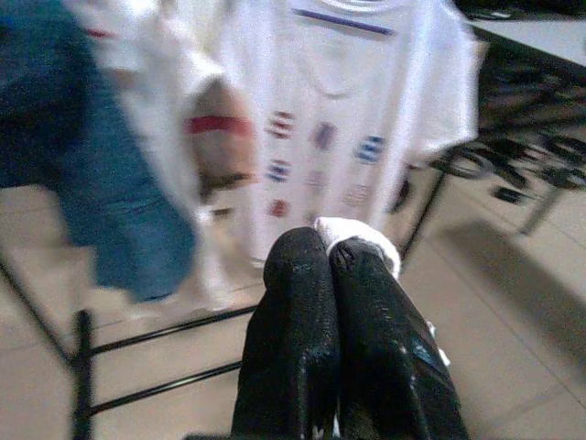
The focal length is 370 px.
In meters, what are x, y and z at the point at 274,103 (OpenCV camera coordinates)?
(-0.034, -0.188, 0.603)

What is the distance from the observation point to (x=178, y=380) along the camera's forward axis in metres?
0.825

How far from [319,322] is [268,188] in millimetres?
663

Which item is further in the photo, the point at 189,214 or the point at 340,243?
the point at 189,214

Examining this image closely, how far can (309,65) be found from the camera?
55.3 centimetres

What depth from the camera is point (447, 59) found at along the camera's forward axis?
1.570ft

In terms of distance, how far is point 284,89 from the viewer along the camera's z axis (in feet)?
1.921

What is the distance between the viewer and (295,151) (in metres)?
0.651

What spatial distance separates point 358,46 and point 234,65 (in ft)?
0.632

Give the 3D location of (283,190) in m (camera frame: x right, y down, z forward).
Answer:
(-0.022, -0.055, 0.712)

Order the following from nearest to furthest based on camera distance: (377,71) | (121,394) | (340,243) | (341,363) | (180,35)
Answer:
1. (341,363)
2. (340,243)
3. (180,35)
4. (377,71)
5. (121,394)

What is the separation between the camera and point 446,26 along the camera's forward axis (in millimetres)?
460

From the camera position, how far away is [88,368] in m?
0.814

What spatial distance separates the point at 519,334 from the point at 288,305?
45.15 inches

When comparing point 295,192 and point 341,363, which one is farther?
point 295,192

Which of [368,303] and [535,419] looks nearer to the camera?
[368,303]

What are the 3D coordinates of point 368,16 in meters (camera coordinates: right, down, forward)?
(0.099, -0.272, 0.496)

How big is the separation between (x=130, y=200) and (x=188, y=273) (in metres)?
0.120

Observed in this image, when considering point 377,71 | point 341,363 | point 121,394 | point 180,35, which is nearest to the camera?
point 341,363

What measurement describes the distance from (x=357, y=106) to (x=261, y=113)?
0.162 meters

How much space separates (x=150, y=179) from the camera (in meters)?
0.400

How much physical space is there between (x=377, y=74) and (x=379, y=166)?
0.476 feet

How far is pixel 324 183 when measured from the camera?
0.672 m
